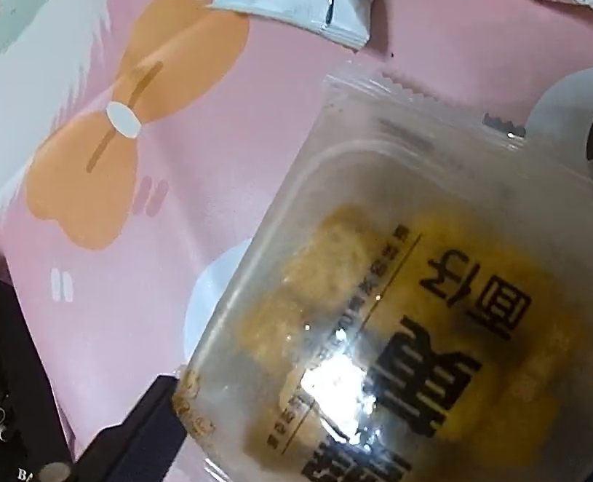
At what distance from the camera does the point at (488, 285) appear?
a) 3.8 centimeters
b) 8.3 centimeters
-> b) 8.3 centimeters
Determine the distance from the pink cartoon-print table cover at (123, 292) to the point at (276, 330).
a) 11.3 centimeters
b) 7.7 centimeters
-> b) 7.7 centimeters
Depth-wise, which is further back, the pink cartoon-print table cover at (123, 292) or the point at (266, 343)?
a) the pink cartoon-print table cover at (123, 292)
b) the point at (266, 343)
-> a) the pink cartoon-print table cover at (123, 292)
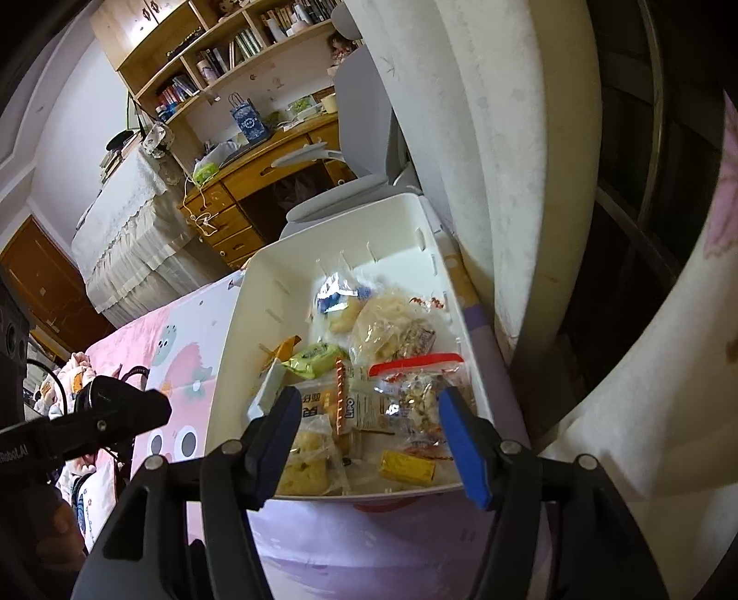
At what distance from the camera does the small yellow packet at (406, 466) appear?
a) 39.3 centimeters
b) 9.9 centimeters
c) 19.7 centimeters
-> c) 19.7 centimeters
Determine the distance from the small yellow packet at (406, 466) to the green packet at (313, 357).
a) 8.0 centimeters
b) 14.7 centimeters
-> b) 14.7 centimeters
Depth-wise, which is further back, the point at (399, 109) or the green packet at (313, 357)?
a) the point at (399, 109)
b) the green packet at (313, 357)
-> a) the point at (399, 109)
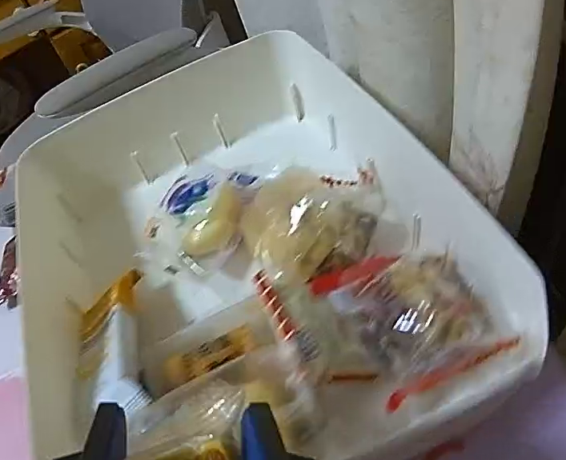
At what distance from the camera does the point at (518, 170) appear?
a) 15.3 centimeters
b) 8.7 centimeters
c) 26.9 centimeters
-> c) 26.9 centimeters
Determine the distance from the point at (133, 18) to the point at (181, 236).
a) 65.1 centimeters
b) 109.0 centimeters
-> a) 65.1 centimeters
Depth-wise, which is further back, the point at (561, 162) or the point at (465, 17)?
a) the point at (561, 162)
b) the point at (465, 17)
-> a) the point at (561, 162)
